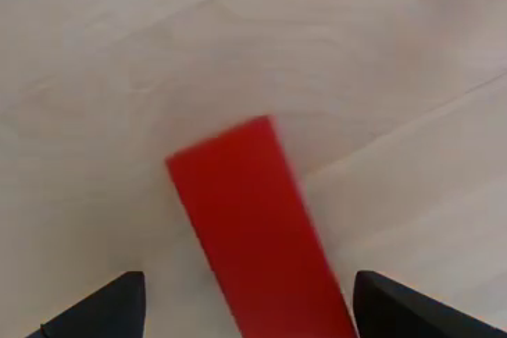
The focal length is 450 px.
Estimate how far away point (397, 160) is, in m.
0.125
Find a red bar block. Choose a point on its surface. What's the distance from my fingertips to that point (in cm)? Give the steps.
Where the fingertips would meet: at (241, 292), depth ≈ 11.0 cm
Red bar block: at (266, 273), depth ≈ 11.0 cm
Ahead = object depth − fingertip depth = 11.0 − 11.0 = 0.0 cm
Right of the fingertips ≈ 0.6 cm
Down from the fingertips ≈ -0.4 cm
Straight-line distance = √(ahead² + right² + down²) = √(0.0² + 0.6² + (-0.4)²) = 0.7 cm
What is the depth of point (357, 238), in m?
0.129
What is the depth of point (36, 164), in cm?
11.7
